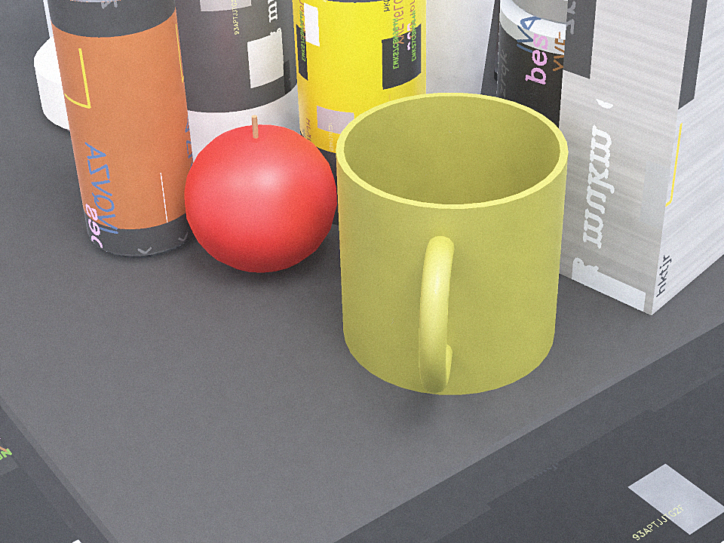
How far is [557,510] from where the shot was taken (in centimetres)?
140.5

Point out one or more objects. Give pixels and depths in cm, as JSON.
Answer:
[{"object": "mug", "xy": [451, 240], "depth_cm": 48.3}]

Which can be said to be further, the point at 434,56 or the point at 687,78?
the point at 434,56

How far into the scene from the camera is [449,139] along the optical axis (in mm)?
558

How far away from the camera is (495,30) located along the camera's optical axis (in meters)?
0.802

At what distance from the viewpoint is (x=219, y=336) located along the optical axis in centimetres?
56.1

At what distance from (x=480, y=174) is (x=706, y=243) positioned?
0.348 ft

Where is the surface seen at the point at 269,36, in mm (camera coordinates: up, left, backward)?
(112, 44, -629)

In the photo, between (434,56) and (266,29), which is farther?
(434,56)

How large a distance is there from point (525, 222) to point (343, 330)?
0.109m

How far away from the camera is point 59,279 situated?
1.964 feet

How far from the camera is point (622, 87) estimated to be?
1.708ft

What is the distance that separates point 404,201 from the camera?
480 millimetres

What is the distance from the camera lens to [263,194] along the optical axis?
0.558 m

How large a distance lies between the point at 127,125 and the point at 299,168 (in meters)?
0.076

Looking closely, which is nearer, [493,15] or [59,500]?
[59,500]

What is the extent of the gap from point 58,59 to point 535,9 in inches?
8.79

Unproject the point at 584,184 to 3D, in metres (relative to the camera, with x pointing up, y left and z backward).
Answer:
(0.037, -0.094, -0.557)
